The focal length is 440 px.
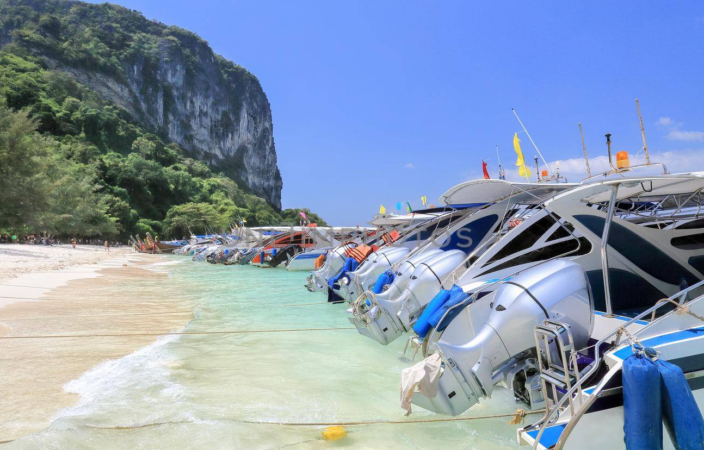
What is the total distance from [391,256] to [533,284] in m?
5.28

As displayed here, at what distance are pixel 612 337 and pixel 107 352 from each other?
750 centimetres

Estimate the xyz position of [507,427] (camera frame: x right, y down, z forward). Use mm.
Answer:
(1706, 2229, 4775)

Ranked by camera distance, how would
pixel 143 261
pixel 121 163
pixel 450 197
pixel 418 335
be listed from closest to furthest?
pixel 418 335, pixel 450 197, pixel 143 261, pixel 121 163

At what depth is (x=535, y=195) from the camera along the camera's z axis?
308 inches

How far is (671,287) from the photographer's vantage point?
6.03m

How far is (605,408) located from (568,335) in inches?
33.5

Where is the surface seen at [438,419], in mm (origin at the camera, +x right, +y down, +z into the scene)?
(912, 2068, 4605)

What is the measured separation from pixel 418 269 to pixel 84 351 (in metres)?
5.81

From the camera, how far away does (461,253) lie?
23.8 ft

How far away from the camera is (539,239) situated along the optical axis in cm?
688

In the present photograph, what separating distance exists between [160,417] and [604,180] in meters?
5.57

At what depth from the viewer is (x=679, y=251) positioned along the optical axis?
598 cm

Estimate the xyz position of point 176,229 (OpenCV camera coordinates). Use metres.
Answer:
(-29.86, 0.85, 73.83)

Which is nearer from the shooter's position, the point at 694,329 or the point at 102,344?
the point at 694,329

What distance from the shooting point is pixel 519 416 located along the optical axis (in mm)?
4165

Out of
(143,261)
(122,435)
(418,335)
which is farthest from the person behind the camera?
(143,261)

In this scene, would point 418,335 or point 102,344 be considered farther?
point 102,344

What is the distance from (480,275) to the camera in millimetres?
6720

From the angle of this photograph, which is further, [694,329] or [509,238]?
[509,238]

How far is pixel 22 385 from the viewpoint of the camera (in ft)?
18.0

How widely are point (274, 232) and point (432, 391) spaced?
99.9 feet

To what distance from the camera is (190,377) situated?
633cm
